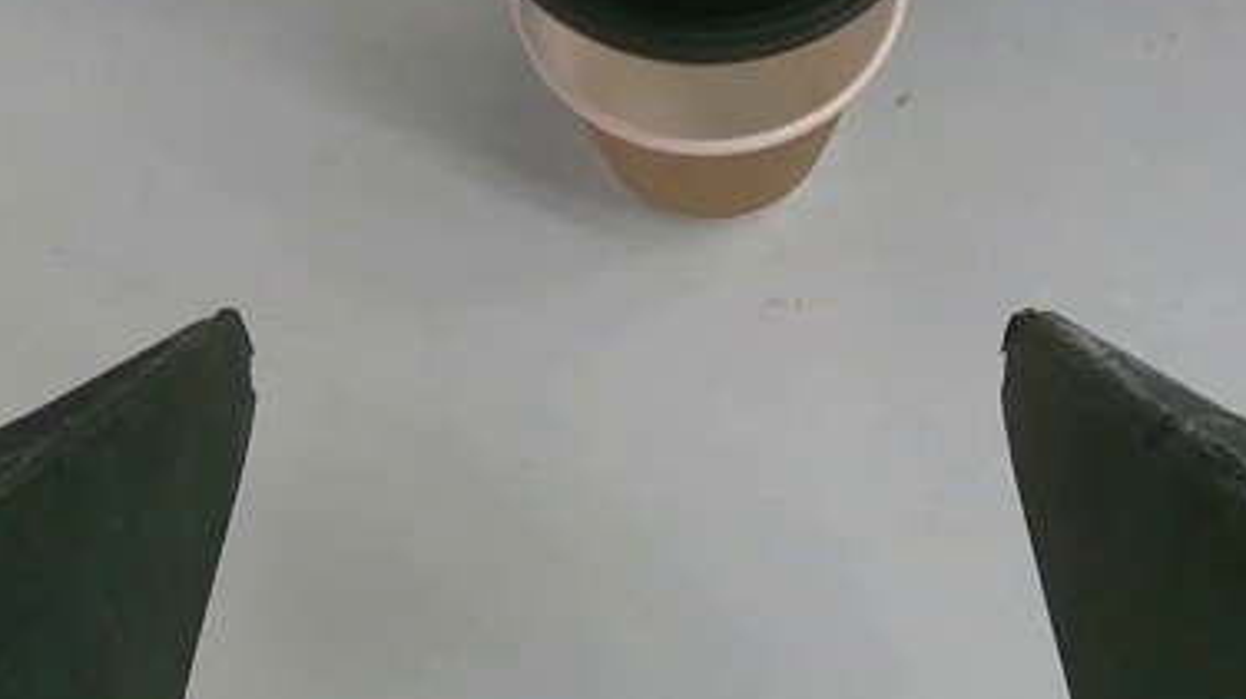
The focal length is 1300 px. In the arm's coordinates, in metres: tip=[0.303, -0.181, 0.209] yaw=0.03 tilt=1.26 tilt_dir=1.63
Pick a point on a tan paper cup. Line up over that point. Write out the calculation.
Tan paper cup: at (710, 140)
Spot straight below the gripper: (706, 553)
Error right in the picture ≈ 0.007 m
Error up in the picture ≈ 0.075 m
Picture right, in the arm's axes = (cos(yaw), sin(yaw)) = (cos(0.03), sin(0.03)) = (1.000, 0.030)
Picture up, in the arm's axes = (-sin(yaw), cos(yaw)) = (-0.030, 1.000)
Move = error right * picture right + error up * picture up = 0.007 * (1.000, 0.030) + 0.075 * (-0.030, 1.000) = (0.005, 0.075) m
New position = tip + move = (0.303, -0.181) + (0.005, 0.075) = (0.308, -0.106) m
Length of the move = sqrt(0.005^2 + 0.075^2) = 0.075 m
Lined up before moving (within 0.02 m)? 0.075 >= 0.02, so no
